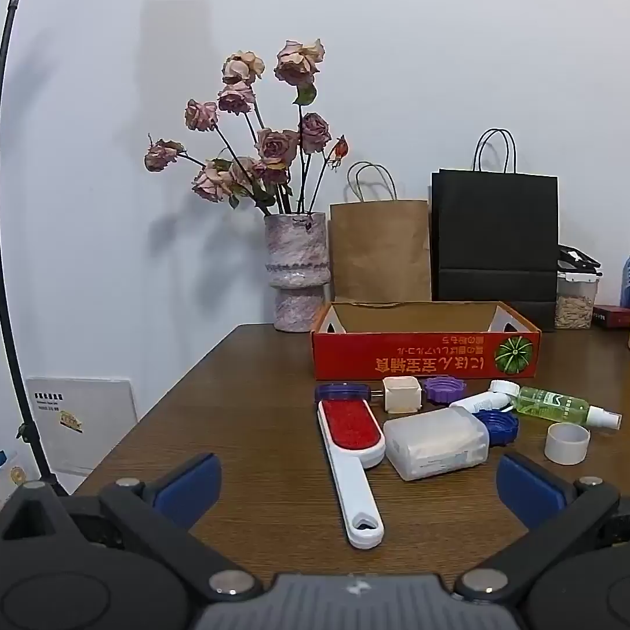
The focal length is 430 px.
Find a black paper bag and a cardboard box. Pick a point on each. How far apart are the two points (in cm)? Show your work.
Black paper bag: pixel (492, 222), depth ≈ 80.6 cm
Cardboard box: pixel (463, 340), depth ≈ 59.0 cm
Difference in the image plane ≈ 26.7 cm
Depth difference = 80.6 - 59.0 = 21.6 cm
Distance = √(difference in the image plane² + depth difference²) = √(26.7² + 21.6²) = 34.3 cm
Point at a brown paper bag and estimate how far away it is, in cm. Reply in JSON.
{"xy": [379, 240], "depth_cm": 86.9}
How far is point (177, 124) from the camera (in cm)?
85.1
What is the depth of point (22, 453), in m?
1.136
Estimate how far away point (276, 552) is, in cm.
29.0
